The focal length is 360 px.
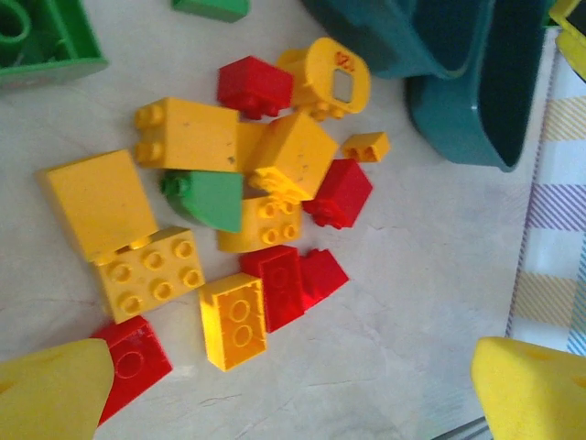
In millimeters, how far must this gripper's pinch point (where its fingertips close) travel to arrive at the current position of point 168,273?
105

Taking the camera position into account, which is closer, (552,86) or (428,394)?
(428,394)

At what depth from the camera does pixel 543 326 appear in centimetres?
65.4

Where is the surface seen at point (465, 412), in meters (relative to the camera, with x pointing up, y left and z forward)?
(-0.288, -0.268, 0.535)

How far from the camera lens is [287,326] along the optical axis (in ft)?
0.87

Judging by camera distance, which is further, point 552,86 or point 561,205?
point 552,86

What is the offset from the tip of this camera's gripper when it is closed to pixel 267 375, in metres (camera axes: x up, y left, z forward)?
(-0.075, 0.015, 0.165)

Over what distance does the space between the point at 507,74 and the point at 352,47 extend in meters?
0.27

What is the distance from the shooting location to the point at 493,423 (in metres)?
0.09

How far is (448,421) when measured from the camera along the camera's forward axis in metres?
0.49

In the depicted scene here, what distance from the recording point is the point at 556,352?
0.08m

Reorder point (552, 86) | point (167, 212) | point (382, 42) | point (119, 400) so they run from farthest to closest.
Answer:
point (552, 86) > point (382, 42) > point (167, 212) > point (119, 400)

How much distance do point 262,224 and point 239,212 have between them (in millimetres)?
28

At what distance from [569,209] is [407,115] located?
20.59 inches

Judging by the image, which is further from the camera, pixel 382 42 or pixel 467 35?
pixel 467 35

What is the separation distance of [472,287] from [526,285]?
0.28m

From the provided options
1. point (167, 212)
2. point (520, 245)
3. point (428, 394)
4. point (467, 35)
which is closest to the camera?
point (167, 212)

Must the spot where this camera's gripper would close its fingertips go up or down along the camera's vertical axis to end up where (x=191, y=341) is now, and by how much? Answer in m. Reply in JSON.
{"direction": "down", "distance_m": 0.036}

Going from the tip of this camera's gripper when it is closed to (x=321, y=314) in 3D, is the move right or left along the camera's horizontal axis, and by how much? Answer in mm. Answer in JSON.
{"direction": "right", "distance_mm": 27}

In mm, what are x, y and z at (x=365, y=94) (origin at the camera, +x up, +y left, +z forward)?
(88, -55, 251)

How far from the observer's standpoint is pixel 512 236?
0.60m

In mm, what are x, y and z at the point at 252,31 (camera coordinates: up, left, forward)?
(117, 22, 221)

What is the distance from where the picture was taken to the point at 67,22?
0.14 metres

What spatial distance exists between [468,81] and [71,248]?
0.984ft

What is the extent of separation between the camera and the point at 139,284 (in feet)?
0.56

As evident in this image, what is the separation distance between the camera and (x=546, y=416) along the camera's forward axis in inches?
2.67

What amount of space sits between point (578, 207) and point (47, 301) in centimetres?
81.4
